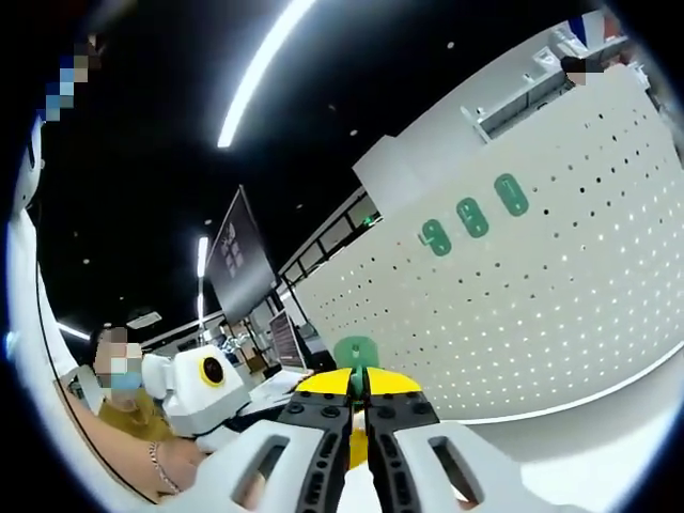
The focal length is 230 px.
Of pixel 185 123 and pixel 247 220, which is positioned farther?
pixel 185 123

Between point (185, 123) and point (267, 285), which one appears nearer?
point (267, 285)

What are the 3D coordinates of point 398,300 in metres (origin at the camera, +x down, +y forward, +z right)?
(0.054, 0.319, 0.062)

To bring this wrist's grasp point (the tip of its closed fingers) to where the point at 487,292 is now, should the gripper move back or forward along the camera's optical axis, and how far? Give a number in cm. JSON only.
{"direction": "forward", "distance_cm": 10.1}

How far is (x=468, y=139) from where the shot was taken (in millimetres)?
2095

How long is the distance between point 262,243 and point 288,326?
33.4 cm

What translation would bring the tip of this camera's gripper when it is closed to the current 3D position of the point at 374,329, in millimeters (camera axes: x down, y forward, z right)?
(56, 239, 21)

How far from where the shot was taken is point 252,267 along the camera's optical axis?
67.9 cm

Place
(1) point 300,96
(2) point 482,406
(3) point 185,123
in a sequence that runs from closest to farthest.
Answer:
(2) point 482,406 → (3) point 185,123 → (1) point 300,96

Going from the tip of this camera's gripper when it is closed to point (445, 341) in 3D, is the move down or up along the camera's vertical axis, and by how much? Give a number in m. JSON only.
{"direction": "down", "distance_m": 0.053}

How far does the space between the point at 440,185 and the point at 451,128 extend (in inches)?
105.89

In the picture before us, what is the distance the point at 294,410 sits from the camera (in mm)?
61

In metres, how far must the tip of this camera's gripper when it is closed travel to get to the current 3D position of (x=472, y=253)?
0.172

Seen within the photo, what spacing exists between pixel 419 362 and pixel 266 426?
31.8 centimetres

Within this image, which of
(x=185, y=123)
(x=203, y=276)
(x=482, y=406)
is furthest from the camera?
(x=203, y=276)

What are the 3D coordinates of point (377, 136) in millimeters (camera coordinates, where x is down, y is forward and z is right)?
(-1715, 2710, 306)

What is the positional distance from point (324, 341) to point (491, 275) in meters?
0.379

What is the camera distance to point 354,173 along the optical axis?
3320 mm

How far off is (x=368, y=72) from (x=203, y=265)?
3.658 metres

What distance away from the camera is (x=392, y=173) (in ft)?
8.916

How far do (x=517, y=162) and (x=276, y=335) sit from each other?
1.015 meters

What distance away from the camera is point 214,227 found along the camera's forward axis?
2784 millimetres

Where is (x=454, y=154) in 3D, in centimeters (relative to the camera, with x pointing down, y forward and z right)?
(-128.3, 226.8, 117.5)

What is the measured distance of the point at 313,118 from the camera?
6.600ft

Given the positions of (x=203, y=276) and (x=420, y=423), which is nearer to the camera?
(x=420, y=423)

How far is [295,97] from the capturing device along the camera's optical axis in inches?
65.29

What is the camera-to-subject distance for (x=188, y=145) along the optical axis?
4.781 ft
